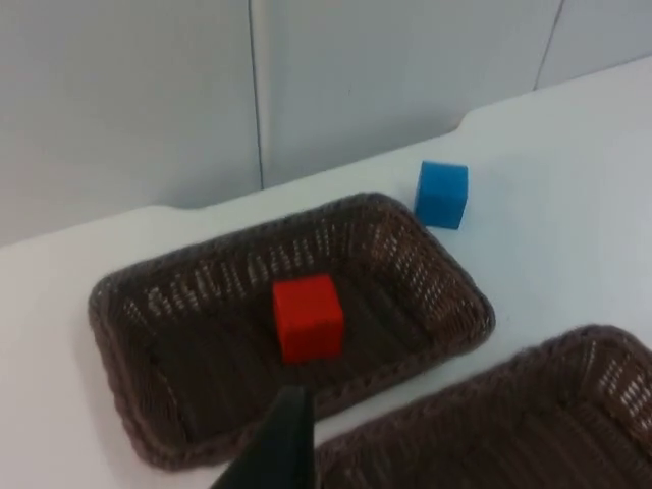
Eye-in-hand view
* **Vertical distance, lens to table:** 0.462 meters.
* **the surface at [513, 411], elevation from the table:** 0.025 meters.
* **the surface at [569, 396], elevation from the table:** 0.016 meters.
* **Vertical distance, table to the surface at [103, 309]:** 0.071 meters.
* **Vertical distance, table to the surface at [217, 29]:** 0.182 meters.
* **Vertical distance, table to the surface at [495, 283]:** 0.000 meters.
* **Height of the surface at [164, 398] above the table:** 0.025 meters.
